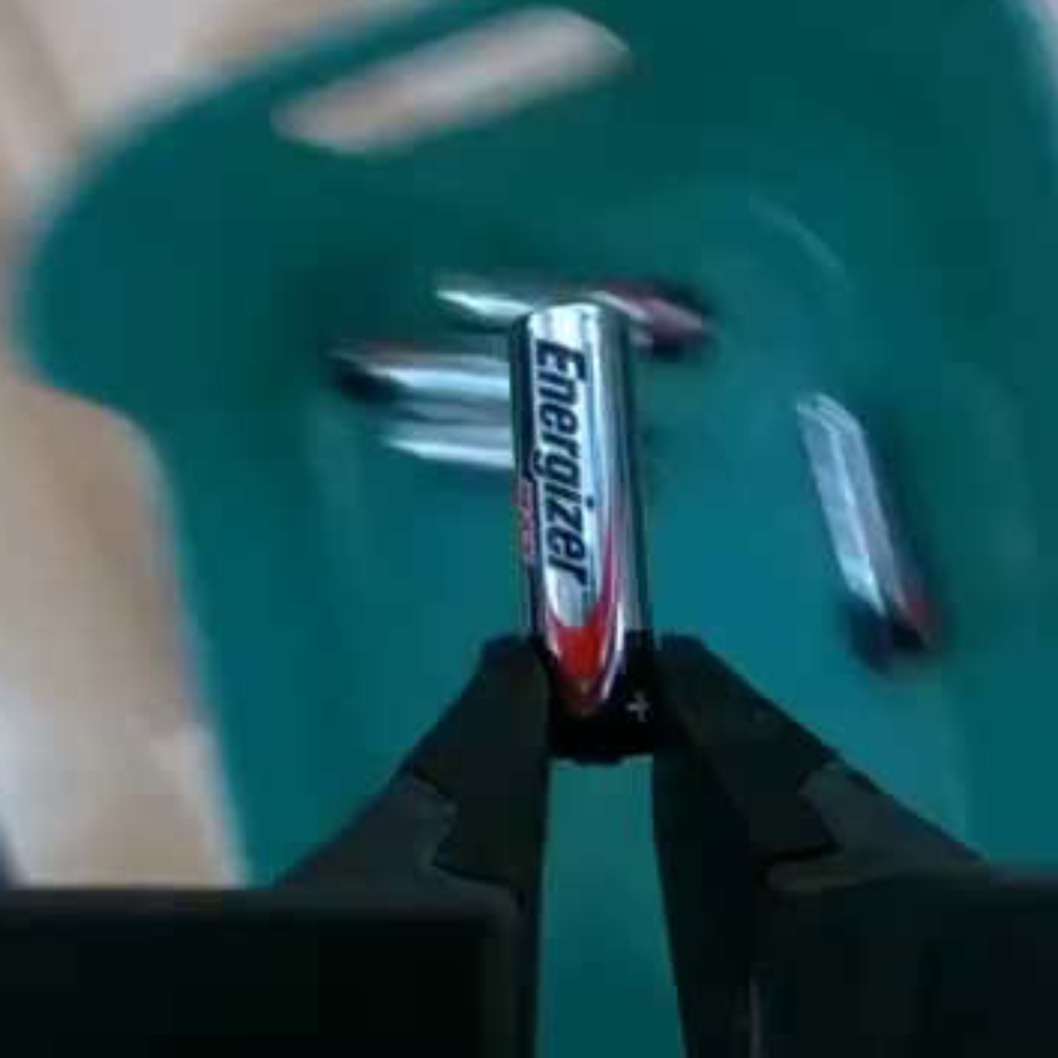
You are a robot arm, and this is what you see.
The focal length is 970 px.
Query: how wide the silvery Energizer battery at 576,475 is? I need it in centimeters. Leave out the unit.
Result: 1.2
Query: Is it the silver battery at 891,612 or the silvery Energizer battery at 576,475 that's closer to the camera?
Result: silvery Energizer battery
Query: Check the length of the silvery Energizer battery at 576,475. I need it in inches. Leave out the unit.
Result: 1.9
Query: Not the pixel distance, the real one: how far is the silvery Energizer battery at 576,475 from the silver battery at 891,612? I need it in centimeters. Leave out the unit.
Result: 11.0
